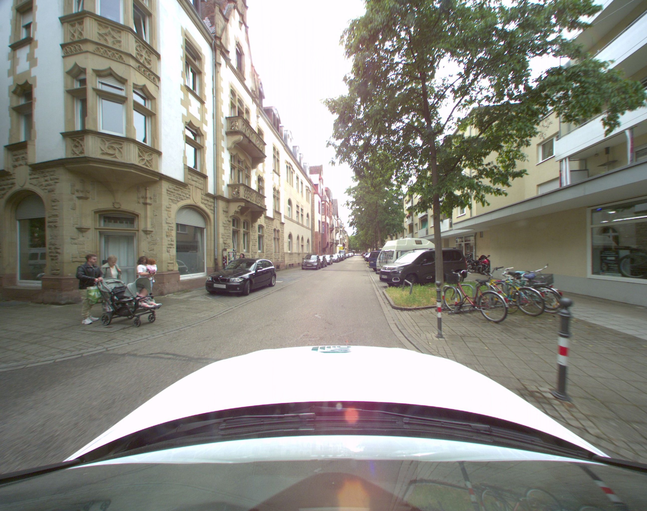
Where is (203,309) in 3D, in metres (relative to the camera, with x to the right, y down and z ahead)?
(-3.79, 1.66, 7.33)

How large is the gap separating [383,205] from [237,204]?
21.4 meters

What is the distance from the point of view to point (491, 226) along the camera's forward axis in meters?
14.0

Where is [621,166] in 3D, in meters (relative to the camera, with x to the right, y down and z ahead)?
(6.71, -1.97, 5.52)

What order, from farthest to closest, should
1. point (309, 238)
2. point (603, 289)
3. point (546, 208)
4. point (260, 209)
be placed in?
point (309, 238) > point (260, 209) > point (546, 208) > point (603, 289)

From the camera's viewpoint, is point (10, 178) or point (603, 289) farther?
point (10, 178)

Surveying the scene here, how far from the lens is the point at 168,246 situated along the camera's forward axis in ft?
31.2

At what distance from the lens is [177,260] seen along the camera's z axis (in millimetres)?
10344

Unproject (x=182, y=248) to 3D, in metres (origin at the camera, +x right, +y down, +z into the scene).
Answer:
(-7.75, -0.31, 12.88)

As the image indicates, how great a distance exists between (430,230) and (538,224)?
2037 cm

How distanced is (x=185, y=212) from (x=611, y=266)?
19024mm

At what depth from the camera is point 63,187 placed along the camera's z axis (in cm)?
783

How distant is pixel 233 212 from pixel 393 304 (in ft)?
33.3

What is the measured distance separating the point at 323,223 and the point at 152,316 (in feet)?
139

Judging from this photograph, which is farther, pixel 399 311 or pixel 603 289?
pixel 603 289

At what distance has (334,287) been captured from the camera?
11830 millimetres

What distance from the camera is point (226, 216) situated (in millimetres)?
13152

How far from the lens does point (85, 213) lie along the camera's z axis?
8037 millimetres

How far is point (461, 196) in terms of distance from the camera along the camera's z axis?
9599 millimetres

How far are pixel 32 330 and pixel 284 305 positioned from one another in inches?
223

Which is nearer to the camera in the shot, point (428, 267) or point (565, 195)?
point (565, 195)

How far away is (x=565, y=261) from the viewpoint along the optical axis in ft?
29.3

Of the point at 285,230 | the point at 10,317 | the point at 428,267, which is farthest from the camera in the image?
the point at 285,230
